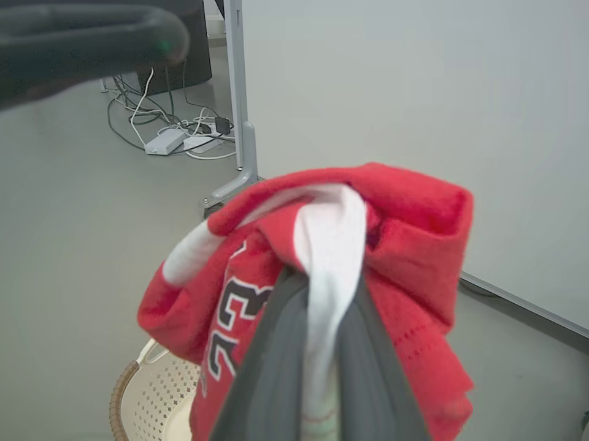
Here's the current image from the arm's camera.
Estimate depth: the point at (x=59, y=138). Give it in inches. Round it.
About 50 inches
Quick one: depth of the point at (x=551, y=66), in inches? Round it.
About 15 inches
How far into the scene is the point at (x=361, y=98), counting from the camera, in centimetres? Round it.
About 60 centimetres
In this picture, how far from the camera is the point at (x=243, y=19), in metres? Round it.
About 0.69 metres
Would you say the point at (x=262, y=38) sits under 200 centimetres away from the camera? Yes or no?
Yes
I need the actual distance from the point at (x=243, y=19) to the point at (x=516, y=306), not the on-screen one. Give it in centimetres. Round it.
About 92 centimetres
